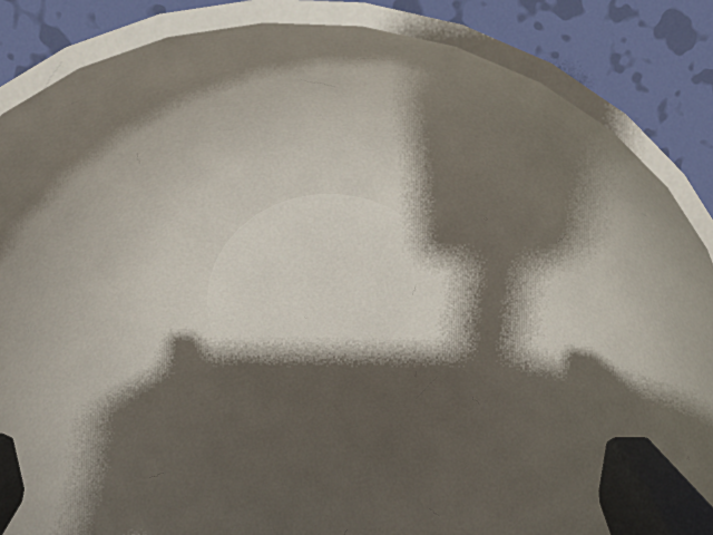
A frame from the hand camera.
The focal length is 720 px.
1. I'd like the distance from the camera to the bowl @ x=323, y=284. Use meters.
approx. 0.18 meters
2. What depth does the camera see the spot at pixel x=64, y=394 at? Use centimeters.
approx. 17 centimeters
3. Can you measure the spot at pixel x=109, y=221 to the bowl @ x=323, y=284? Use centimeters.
approx. 5 centimeters
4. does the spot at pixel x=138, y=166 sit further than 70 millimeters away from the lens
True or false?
true
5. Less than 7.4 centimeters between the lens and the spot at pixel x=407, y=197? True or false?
false
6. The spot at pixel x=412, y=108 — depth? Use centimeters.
approx. 14 centimeters
